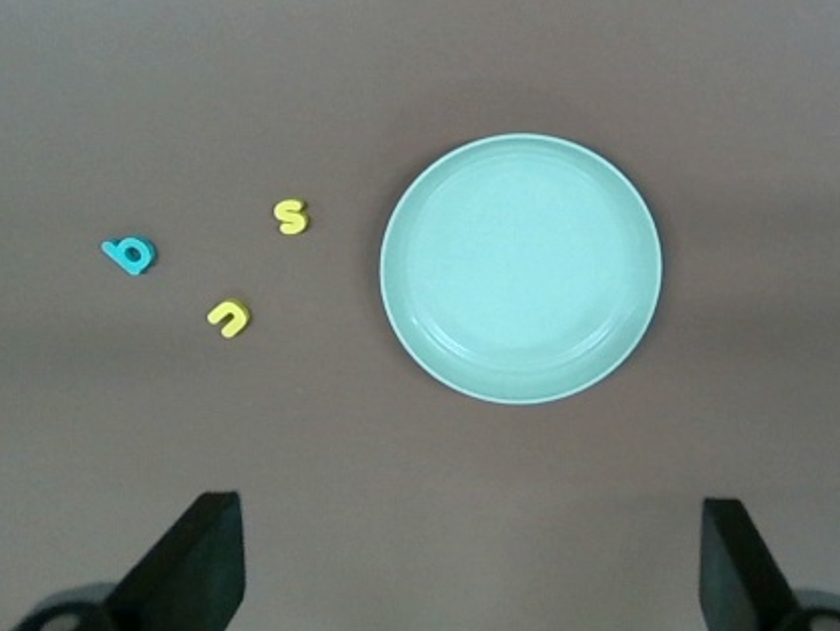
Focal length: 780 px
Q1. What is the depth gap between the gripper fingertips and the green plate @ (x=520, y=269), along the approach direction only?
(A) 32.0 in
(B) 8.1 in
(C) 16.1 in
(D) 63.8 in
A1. C

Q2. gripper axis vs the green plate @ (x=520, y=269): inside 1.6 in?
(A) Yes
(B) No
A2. A

